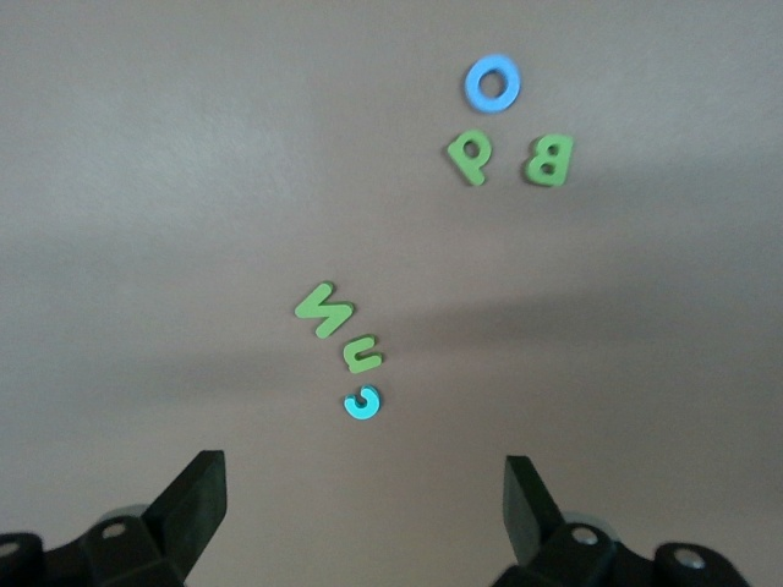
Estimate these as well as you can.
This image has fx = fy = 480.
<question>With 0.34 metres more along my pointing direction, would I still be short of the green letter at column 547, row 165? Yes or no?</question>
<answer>no</answer>
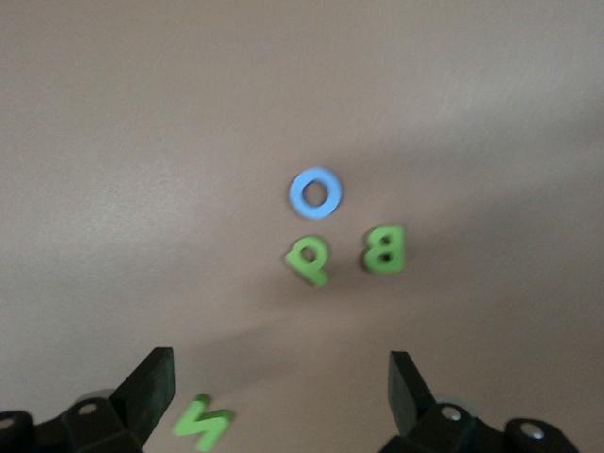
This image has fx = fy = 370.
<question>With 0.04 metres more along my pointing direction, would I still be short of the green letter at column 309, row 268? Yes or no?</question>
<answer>yes</answer>
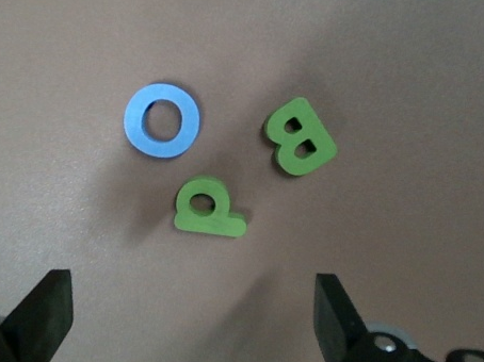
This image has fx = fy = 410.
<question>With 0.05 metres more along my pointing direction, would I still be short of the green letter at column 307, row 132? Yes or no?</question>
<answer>no</answer>
